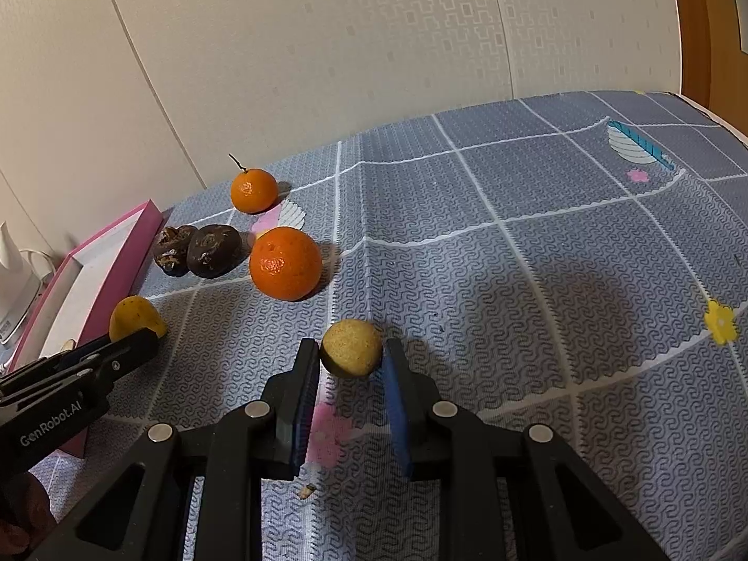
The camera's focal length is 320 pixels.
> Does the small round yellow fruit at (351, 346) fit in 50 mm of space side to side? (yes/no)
yes
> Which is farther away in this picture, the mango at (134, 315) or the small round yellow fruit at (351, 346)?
It would be the mango.
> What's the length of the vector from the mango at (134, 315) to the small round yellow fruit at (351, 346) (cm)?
Best guess: 14.6 cm.
